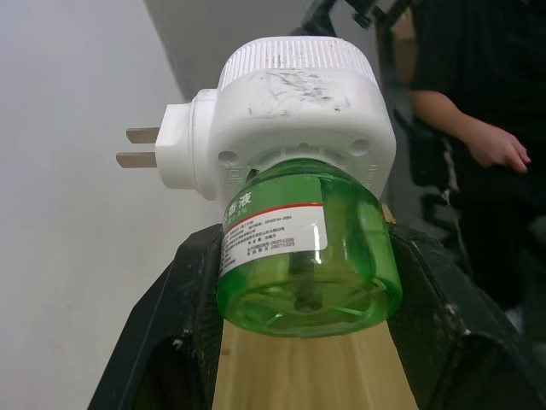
dist the bottle seen at (305,251) to the spot at (367,314) (centimetres): 2.6
depth of the bottle seen at (305,251) (centimetres): 6.4
Euclidean distance the heater seen at (286,116) to the spot at (269,263) (centimetres): 3.7
